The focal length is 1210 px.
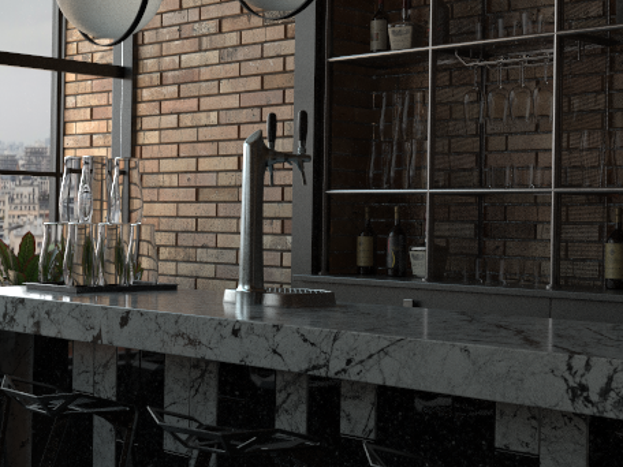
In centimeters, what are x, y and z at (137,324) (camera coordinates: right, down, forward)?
(-44, 23, 301)

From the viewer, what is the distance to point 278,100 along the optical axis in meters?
5.40

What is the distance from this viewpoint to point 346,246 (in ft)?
17.8

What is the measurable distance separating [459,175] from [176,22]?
5.61 ft

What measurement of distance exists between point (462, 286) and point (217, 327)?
1.93 meters

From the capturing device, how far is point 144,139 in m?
6.05

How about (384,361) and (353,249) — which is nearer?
(384,361)

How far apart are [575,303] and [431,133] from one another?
0.97 m

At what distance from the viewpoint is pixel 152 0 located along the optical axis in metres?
3.60

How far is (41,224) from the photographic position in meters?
5.78

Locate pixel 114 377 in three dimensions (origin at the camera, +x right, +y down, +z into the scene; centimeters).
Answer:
(-56, 41, 340)

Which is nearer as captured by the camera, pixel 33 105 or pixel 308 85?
pixel 308 85

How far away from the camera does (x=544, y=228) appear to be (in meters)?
4.94

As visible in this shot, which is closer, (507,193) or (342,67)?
(507,193)

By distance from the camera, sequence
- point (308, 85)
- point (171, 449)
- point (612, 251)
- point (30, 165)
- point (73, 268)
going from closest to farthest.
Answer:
1. point (171, 449)
2. point (73, 268)
3. point (612, 251)
4. point (308, 85)
5. point (30, 165)

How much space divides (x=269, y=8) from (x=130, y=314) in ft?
2.86

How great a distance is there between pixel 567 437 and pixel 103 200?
1.78 metres

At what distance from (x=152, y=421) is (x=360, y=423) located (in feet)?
2.45

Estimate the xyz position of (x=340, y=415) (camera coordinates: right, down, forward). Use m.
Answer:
(0.07, 0.42, 2.82)

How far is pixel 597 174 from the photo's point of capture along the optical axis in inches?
176

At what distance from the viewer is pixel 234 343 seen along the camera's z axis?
2.76 m

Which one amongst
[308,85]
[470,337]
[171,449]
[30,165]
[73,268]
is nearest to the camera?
[470,337]

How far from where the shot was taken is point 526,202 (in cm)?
499
